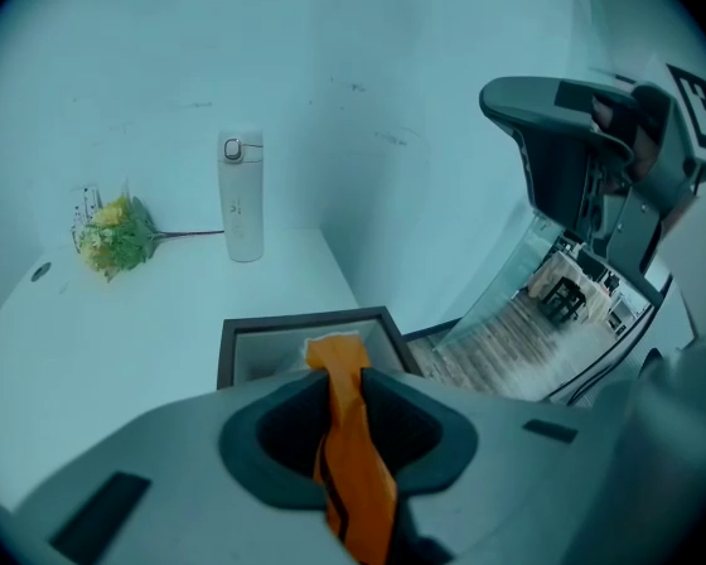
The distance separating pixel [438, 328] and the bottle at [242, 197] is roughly 133.9cm.
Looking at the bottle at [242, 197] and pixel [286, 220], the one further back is pixel [286, 220].
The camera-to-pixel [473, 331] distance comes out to 151.3cm.
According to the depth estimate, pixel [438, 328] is 124.7cm from the camera.
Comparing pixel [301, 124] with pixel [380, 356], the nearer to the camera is pixel [380, 356].
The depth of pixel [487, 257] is 86.1cm.
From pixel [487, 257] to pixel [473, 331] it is 93.5cm.
